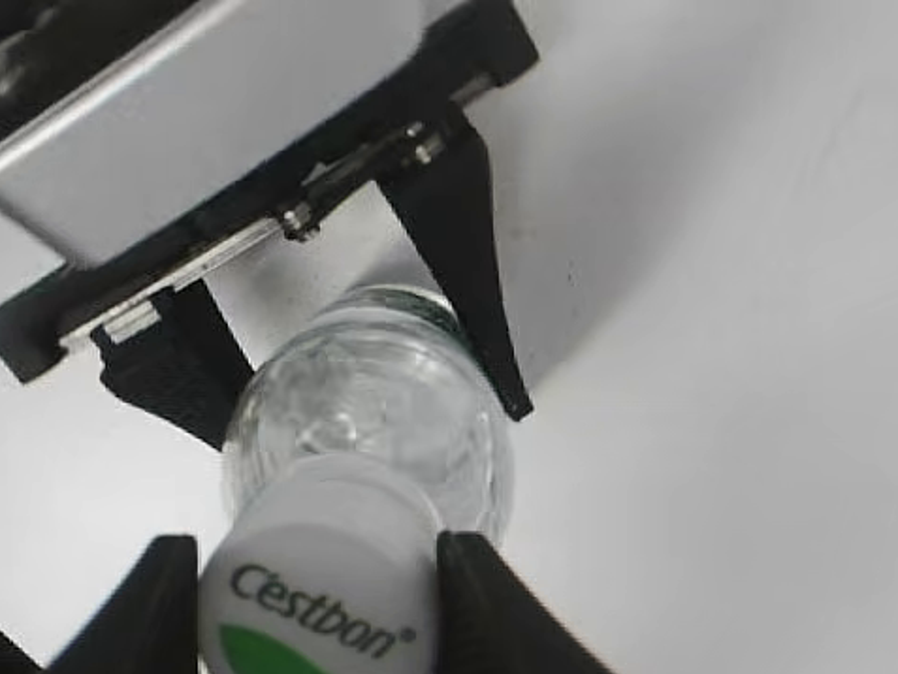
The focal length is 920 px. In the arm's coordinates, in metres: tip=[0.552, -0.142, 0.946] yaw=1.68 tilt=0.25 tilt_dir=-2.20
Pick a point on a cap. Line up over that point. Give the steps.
Cap: pixel (317, 627)
Spot straight below the gripper: (321, 610)
Error right in the image ≈ 0.003 m
Error up in the image ≈ 0.006 m
Image right, in the arm's axes = (cos(yaw), sin(yaw)) = (cos(1.68), sin(1.68)) = (-0.109, 0.994)
Image up, in the arm's axes = (-sin(yaw), cos(yaw)) = (-0.994, -0.109)
Move = error right × image right + error up × image up = 0.003 × (-0.109, 0.994) + 0.006 × (-0.994, -0.109) = (-0.006, 0.002) m
Goal = tip + move = (0.552, -0.142) + (-0.006, 0.002) = (0.546, -0.140) m
Length of the move = √((-0.006)² + 0.002²) = 0.006 m
Lined up before moving (within 0.02 m)? 0.006 < 0.02, so yes
